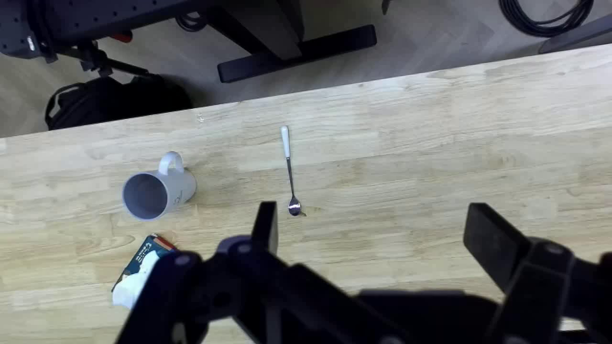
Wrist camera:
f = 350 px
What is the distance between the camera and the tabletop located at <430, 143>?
Approximately 65.1 cm.

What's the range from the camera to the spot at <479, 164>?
Approximately 64.7 cm.

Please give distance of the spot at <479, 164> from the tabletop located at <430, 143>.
Approximately 9.8 cm.

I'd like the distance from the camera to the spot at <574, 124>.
Approximately 61.9 cm.

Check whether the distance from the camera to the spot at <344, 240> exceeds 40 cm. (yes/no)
Yes.

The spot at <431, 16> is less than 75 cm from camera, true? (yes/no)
No.

